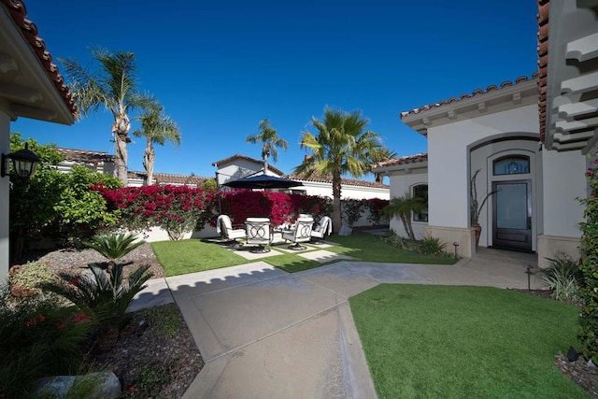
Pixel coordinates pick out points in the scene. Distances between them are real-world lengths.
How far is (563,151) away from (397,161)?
213 inches

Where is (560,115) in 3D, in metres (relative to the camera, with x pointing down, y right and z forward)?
(-1.36, 4.21, 3.64)

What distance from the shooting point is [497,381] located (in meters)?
2.21

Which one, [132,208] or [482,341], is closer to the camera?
[482,341]

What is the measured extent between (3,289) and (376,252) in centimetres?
828

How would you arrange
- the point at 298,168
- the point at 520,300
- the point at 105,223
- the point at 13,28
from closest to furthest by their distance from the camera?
1. the point at 13,28
2. the point at 520,300
3. the point at 105,223
4. the point at 298,168

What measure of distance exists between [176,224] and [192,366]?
8405 millimetres

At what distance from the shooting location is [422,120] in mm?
8133

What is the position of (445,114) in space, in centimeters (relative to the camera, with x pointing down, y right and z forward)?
(-288, 494, 764)

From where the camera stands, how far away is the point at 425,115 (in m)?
7.93

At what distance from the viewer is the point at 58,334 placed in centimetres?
221

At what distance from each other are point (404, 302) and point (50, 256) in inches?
353

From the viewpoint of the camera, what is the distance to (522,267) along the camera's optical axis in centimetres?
616

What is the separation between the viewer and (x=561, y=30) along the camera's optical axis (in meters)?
2.23

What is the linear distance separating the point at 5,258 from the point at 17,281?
2.12 feet

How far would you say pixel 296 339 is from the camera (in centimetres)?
287

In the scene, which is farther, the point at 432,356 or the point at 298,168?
the point at 298,168

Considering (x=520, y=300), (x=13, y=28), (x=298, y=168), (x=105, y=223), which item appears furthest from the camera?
(x=298, y=168)

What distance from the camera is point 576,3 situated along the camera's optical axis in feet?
6.39

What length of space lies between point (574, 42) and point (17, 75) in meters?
6.76

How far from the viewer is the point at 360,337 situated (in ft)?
9.59

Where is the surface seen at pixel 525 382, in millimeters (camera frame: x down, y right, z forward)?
(1780, 2203, 2195)

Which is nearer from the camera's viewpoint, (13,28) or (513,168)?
(13,28)
